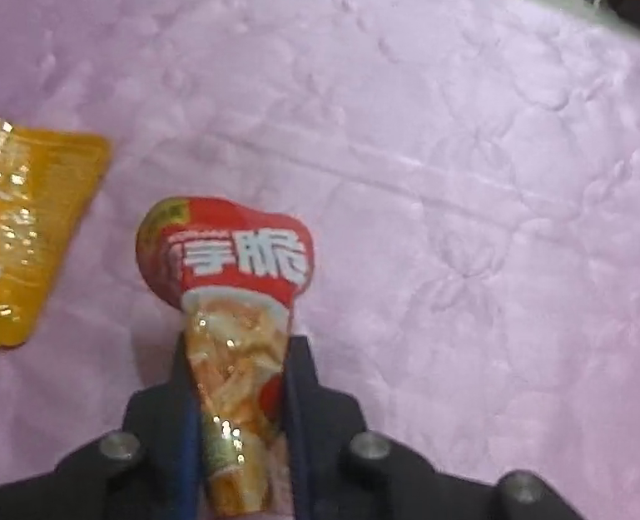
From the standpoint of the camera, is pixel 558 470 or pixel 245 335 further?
pixel 558 470

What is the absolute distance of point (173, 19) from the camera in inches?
9.26

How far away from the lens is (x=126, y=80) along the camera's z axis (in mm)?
208

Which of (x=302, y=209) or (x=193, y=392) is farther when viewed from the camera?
(x=302, y=209)

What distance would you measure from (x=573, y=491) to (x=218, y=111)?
0.654 ft

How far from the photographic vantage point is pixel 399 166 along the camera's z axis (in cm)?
20.2

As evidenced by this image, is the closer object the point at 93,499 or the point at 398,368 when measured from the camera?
the point at 93,499

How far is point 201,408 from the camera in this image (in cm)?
9.6

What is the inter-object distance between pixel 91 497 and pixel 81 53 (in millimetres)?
221

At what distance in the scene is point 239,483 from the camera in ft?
0.302

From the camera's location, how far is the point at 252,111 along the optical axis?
207mm

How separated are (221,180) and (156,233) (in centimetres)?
6.4

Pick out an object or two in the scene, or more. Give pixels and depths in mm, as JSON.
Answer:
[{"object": "pink quilted worktop", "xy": [491, 170], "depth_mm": 208}]

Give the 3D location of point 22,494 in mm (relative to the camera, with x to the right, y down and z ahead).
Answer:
(-45, 38, 64)

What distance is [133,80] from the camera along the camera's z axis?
20.9cm

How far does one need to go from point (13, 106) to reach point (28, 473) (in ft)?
0.528

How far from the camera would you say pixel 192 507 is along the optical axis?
73 mm

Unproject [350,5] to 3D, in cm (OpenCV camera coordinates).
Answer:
(2.1, -14.0, 25.9)
